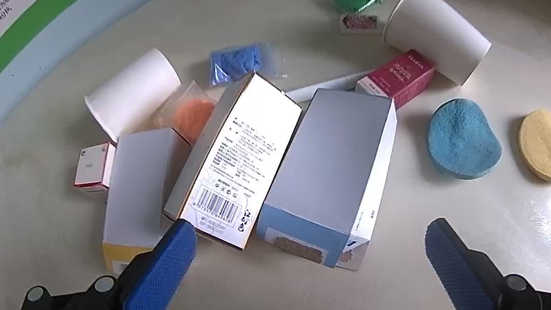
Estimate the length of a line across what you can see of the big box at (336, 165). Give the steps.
Real size ≈ 12.0 cm
Edges: (304, 257), (363, 93)
Apparent size = √((363 − 304)² + (257 − 93)²) = 174 px
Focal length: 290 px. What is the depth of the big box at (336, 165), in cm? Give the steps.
Distance from the camera = focal length × real size ÷ apparent size = 290 × 12.0 ÷ 174 = 20.0 cm
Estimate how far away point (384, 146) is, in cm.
19.7
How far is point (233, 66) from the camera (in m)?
0.26
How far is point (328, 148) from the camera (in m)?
0.19
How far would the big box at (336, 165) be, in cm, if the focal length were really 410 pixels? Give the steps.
Distance from the camera = focal length × real size ÷ apparent size = 410 × 12.0 ÷ 174 = 28.3 cm
